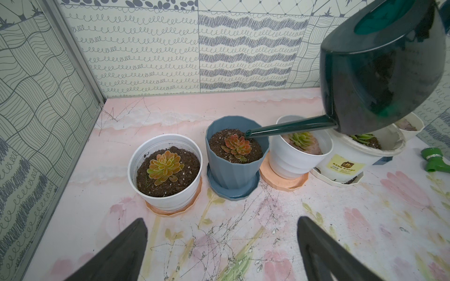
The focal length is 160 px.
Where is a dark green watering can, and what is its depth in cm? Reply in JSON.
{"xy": [379, 65], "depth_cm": 17.5}
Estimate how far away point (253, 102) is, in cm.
65.5
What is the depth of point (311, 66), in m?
0.732
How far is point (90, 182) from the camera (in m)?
0.377
